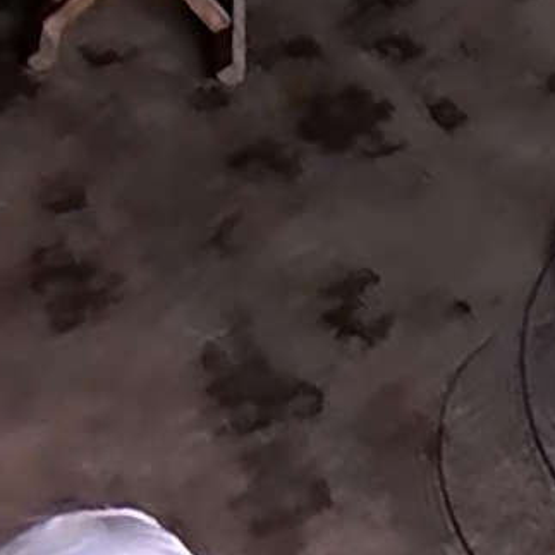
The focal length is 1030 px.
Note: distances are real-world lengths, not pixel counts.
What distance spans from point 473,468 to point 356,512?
11.2 centimetres

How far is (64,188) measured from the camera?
1.101 metres

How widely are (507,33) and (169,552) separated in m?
1.152

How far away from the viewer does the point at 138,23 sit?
4.121ft

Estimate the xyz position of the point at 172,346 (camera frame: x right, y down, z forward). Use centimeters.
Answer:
(-10.2, 6.6, 99.6)

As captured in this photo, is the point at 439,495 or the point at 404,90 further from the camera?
the point at 404,90

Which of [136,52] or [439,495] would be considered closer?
[439,495]

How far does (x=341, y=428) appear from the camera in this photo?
95.2 cm

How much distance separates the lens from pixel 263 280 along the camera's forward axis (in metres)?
1.054

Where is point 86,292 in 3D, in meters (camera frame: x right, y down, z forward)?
(-0.189, 0.015, 1.012)

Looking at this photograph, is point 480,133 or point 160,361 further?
point 480,133

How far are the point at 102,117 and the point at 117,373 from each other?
0.352 metres

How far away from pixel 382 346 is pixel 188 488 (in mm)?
249

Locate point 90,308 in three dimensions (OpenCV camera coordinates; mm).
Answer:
(-183, 30, 1002)

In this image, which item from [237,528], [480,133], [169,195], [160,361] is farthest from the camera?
[480,133]

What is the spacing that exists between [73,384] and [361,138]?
1.568ft

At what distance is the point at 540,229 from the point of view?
1.173 meters

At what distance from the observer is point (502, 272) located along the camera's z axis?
3.473 ft

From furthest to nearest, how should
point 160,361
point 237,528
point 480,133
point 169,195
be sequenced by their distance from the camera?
point 480,133, point 169,195, point 160,361, point 237,528

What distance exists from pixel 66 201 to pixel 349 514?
0.451 meters

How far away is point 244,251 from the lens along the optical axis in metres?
1.081

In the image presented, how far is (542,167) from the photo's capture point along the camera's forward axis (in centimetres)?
121.7

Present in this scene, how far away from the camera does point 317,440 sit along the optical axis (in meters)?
0.941
